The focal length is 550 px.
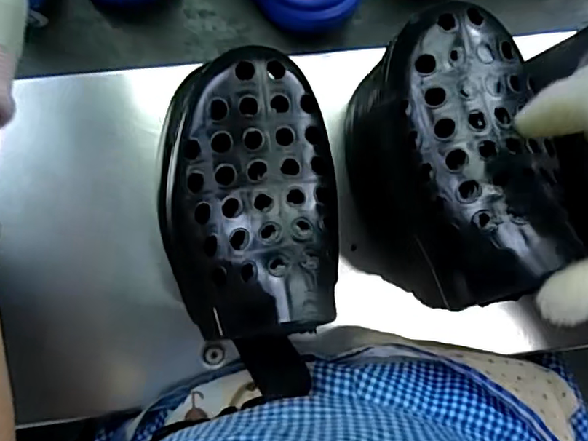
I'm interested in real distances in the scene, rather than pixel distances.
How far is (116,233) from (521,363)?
350 mm

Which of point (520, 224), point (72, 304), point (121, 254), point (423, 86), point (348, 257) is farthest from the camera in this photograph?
point (121, 254)

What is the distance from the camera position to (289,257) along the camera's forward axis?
254mm

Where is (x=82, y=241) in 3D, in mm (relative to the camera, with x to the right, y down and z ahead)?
(-171, 17, 444)

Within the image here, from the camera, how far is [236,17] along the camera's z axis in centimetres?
41.5

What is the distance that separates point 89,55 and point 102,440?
0.282 m

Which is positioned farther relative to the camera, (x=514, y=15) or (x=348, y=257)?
(x=514, y=15)

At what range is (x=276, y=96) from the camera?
26.9 cm

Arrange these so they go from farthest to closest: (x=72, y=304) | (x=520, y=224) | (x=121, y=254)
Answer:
(x=121, y=254)
(x=72, y=304)
(x=520, y=224)

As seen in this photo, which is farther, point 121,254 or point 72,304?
point 121,254

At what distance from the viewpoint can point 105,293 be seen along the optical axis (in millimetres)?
491

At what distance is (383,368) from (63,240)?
0.257m

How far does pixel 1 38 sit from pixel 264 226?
0.139 meters

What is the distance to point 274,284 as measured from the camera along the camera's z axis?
0.828 feet

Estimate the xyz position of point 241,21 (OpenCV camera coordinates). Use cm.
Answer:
(-4.0, -15.1, 41.5)

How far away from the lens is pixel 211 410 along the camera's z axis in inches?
13.68

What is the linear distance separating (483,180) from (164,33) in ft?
0.934

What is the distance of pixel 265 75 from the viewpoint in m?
0.268

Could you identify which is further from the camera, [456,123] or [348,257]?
[348,257]

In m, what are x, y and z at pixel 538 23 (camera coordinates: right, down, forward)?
(0.202, -0.162, 0.452)

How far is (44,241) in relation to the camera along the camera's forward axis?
401 millimetres

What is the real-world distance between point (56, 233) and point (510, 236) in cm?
32.6

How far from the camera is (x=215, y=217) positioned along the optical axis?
0.272 metres
